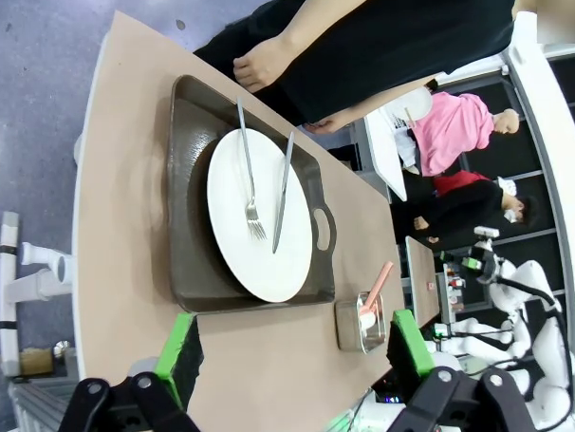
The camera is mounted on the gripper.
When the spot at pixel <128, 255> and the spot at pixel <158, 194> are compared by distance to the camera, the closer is the spot at pixel <128, 255>.
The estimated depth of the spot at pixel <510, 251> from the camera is 299.4 cm.
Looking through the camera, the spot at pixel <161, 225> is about 35.6 cm away.
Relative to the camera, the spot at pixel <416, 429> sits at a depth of 7.3 cm.
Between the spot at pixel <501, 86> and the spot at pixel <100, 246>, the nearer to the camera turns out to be the spot at pixel <100, 246>.
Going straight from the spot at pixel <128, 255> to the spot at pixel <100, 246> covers 3.3 cm.
